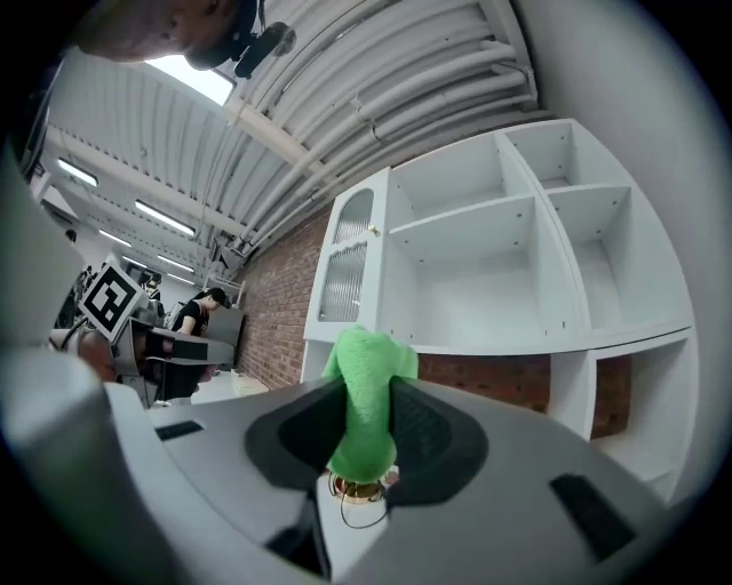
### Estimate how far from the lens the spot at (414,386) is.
approximately 2.8 inches

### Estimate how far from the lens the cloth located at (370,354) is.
approximately 3.2 inches

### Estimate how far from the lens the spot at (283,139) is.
approximately 46.3 inches

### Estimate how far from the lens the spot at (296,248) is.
approximately 67.5 inches

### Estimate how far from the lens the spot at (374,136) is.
approximately 36.6 inches

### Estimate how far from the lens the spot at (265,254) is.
approximately 97.3 inches

